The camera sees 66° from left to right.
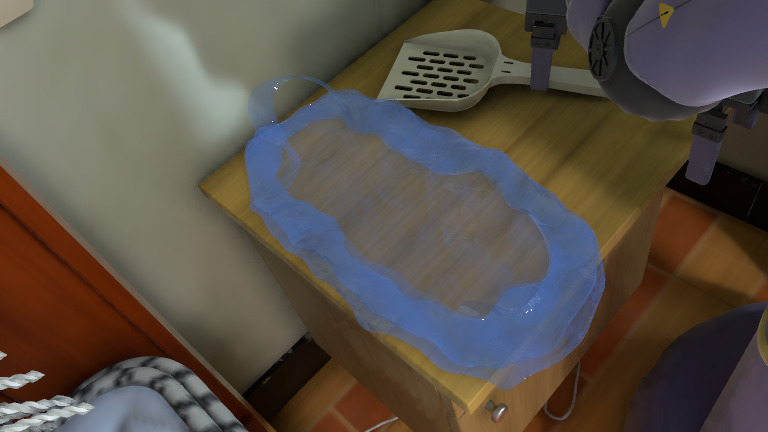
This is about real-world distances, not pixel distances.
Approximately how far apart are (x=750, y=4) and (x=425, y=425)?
0.614 m

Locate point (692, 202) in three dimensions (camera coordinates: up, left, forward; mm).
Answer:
(24, -559, 1082)

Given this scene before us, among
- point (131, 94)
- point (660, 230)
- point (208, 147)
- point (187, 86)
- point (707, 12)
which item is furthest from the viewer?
point (660, 230)

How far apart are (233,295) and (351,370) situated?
8.20 inches

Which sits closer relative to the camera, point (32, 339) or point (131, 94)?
point (32, 339)

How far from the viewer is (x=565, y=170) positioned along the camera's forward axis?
22.40 inches

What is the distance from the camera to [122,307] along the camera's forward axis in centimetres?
48.1

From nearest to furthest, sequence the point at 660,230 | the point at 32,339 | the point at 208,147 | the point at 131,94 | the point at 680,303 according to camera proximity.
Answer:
the point at 32,339
the point at 131,94
the point at 208,147
the point at 680,303
the point at 660,230

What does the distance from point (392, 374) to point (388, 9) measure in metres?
0.447

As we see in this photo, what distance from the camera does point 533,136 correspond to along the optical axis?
0.605 meters

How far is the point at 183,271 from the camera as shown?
0.716 m

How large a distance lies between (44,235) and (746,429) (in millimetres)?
561

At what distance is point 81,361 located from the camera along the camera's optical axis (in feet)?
1.573

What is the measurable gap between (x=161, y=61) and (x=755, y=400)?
0.589 m

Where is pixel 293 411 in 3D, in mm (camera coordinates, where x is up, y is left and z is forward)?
(-324, 150, 988)

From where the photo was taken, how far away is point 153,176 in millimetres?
625

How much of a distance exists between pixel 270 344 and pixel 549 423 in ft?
1.431

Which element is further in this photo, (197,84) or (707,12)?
(197,84)

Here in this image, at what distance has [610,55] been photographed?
0.328 m

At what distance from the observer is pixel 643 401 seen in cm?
72.4

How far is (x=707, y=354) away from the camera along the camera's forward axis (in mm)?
713

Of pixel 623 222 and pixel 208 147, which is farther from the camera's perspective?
pixel 208 147

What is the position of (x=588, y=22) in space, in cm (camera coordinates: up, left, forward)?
(11.9, -12.6, 36.8)
